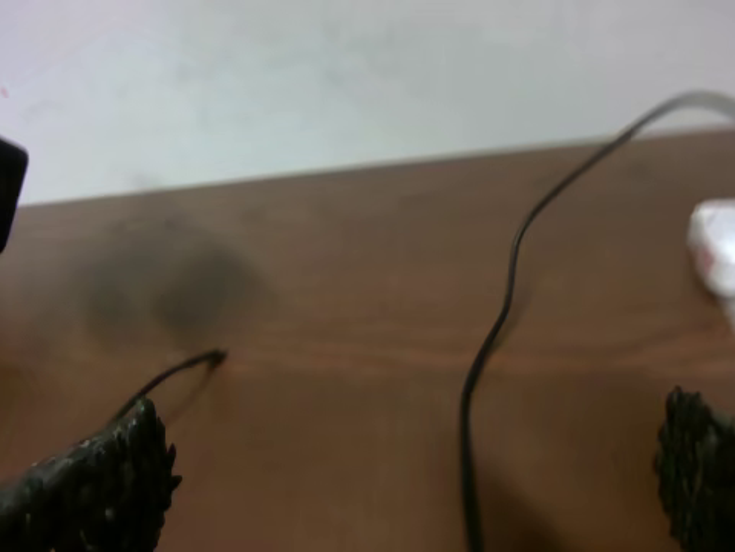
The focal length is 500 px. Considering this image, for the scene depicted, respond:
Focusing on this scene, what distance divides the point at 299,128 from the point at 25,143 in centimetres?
43.4

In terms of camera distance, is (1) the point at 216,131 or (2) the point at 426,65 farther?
(1) the point at 216,131

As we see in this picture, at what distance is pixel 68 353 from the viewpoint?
460 millimetres

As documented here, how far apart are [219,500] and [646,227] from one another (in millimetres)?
376

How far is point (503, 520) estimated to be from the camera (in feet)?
0.776

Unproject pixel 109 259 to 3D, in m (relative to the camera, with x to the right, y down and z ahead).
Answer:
(-0.302, -0.019, 0.608)

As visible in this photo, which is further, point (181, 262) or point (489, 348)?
point (181, 262)

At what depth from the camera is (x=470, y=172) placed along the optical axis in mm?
568

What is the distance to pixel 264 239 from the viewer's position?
55.1 centimetres

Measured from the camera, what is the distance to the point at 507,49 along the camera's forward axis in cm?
52.2

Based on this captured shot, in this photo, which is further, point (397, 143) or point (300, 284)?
point (397, 143)

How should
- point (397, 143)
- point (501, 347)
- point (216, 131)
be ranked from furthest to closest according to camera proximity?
point (216, 131) → point (397, 143) → point (501, 347)

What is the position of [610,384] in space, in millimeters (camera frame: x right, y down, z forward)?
(144, 64, 283)

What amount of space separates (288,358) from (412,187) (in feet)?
0.914

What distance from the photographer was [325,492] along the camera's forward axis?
0.276 metres

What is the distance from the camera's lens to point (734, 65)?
0.474 m

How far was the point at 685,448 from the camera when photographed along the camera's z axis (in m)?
0.084

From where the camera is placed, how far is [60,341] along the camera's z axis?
48.1 cm

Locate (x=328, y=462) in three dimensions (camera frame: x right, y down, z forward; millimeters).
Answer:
(-22, 108, 291)

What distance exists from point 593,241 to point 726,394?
6.84 inches

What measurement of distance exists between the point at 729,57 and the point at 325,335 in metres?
0.488

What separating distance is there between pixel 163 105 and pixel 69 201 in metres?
0.269

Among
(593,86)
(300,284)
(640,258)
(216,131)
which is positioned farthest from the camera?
(216,131)
